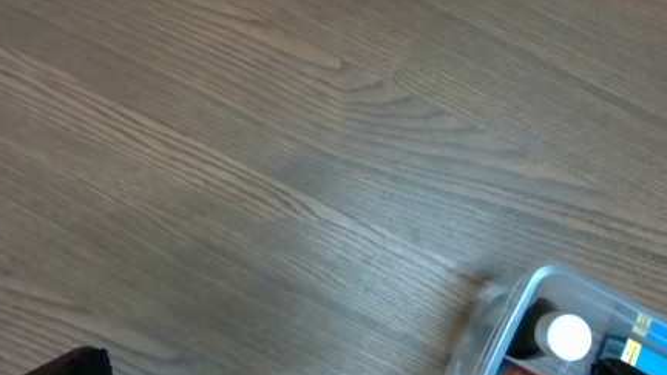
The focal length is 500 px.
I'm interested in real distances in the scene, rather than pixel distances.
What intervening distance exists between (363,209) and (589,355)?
23.5 cm

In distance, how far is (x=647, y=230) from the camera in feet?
1.471

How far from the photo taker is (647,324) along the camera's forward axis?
0.353 meters

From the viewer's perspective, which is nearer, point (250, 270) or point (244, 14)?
point (250, 270)

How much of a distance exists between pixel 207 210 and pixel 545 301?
0.905 ft

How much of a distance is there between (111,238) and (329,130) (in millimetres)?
201

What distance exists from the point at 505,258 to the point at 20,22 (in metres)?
0.464

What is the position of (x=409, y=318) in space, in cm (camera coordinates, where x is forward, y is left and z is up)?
(42.0, -6.5, -11.1)

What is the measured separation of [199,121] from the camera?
43.2 centimetres

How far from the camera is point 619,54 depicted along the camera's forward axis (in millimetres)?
473

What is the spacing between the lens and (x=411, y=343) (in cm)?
41.7

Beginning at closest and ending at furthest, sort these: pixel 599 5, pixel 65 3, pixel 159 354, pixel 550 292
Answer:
pixel 550 292 < pixel 159 354 < pixel 65 3 < pixel 599 5

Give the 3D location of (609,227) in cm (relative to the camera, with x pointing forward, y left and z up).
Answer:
(44.6, -25.0, -3.7)

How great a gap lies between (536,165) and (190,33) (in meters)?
0.329

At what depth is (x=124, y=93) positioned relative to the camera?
431 millimetres

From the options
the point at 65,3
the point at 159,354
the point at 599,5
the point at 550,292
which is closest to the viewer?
the point at 550,292

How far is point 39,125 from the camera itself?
0.422m

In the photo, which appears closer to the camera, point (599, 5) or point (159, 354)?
point (159, 354)

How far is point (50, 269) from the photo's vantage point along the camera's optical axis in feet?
1.329

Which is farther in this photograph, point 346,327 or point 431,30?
point 431,30

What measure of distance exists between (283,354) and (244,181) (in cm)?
14.7

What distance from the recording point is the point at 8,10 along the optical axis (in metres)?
0.435

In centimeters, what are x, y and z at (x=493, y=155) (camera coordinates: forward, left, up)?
(44.8, -14.4, 2.9)
